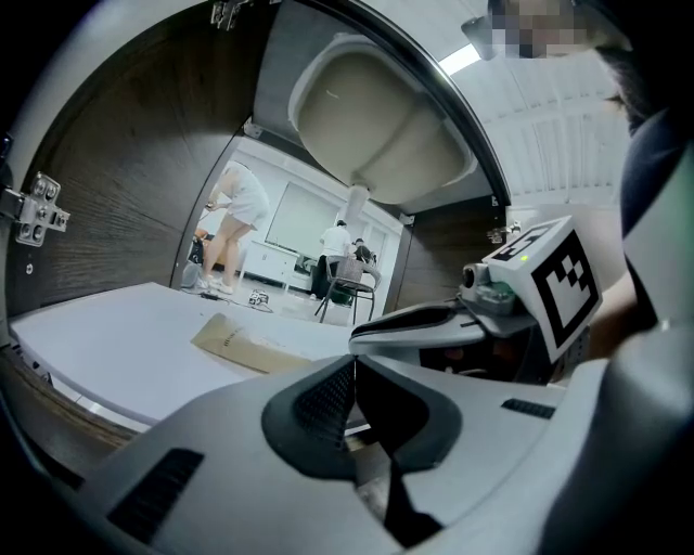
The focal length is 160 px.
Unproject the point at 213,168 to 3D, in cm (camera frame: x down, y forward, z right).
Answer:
(-27.8, 29.9, -34.8)

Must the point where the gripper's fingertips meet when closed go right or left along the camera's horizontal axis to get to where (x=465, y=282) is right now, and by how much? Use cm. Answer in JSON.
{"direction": "right", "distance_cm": 9.6}

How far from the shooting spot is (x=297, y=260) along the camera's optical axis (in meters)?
3.984

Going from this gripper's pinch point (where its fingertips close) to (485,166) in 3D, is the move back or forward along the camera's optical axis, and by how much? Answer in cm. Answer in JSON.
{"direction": "forward", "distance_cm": 15.6}

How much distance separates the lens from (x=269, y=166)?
3.253 meters

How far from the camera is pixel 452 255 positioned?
0.505 metres

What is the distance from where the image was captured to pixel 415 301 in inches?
23.06

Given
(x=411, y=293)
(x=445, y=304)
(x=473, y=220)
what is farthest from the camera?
(x=411, y=293)

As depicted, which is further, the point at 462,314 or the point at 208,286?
the point at 208,286

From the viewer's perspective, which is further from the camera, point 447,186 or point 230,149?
point 447,186

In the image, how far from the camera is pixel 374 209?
4543 millimetres

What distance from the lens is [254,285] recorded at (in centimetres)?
248.4

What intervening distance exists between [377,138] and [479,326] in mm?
366

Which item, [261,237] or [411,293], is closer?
[411,293]

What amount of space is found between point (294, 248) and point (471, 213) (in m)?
3.891

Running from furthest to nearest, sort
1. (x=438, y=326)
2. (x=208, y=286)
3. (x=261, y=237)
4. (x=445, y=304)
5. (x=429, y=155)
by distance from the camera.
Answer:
(x=261, y=237), (x=208, y=286), (x=429, y=155), (x=445, y=304), (x=438, y=326)

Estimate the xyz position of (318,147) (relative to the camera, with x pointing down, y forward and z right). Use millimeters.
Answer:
(-315, 336, -76)

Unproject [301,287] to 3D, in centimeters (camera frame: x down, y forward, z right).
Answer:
(26.9, 393.0, -116.9)

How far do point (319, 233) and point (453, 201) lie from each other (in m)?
3.945

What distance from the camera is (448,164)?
0.331 metres

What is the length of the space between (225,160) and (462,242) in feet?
2.554

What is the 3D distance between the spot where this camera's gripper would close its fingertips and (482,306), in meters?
0.095

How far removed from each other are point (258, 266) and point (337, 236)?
1649 millimetres

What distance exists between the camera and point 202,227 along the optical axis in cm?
264.9

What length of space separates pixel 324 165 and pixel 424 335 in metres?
0.451

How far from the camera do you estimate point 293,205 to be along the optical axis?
12.259 ft

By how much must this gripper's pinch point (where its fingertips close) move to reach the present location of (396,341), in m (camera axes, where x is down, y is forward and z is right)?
(-0.009, -0.005, 0.024)
